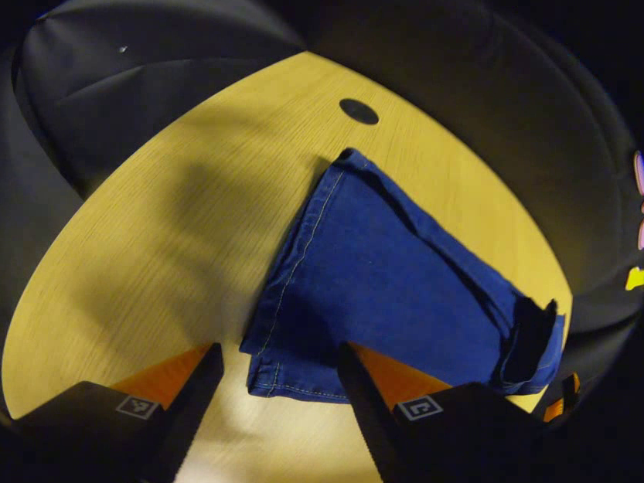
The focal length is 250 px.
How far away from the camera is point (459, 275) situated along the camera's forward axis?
0.24 meters

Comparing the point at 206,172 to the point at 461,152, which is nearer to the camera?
the point at 206,172

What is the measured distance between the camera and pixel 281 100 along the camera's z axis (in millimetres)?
234

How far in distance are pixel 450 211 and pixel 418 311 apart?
151 millimetres

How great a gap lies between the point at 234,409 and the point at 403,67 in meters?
0.47

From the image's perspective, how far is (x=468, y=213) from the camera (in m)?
0.29

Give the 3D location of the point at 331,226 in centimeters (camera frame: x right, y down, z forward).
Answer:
(0.7, -1.4, 19.3)

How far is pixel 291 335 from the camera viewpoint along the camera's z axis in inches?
6.15

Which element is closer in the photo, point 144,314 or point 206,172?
point 144,314

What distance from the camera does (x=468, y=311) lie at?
0.23m

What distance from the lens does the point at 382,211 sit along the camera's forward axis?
217 millimetres

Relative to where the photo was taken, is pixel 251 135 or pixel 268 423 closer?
pixel 268 423

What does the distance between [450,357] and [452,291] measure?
7.8cm

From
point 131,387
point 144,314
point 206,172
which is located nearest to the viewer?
point 131,387

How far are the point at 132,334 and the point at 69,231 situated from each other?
0.345ft

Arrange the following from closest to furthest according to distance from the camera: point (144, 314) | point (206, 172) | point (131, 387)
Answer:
point (131, 387) → point (144, 314) → point (206, 172)

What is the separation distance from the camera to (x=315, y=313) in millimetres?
167

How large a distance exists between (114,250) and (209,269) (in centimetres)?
7.4

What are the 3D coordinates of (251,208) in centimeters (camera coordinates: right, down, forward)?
(-5.3, -2.9, 18.0)

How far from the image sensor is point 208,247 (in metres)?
0.16

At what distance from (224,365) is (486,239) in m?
0.35

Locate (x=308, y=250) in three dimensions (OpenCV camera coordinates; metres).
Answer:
(-0.010, 0.007, 0.181)

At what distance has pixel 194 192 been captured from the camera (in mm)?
166
